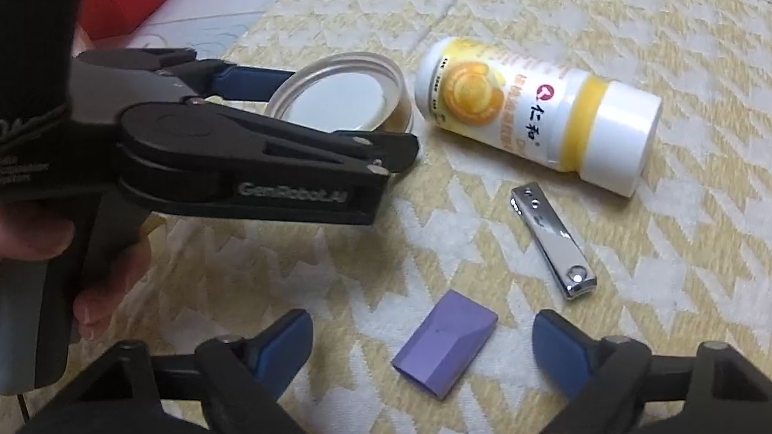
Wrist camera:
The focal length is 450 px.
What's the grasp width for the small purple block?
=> It measures about 0.022 meters.
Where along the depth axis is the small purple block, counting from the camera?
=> I'd say 0.157 meters.
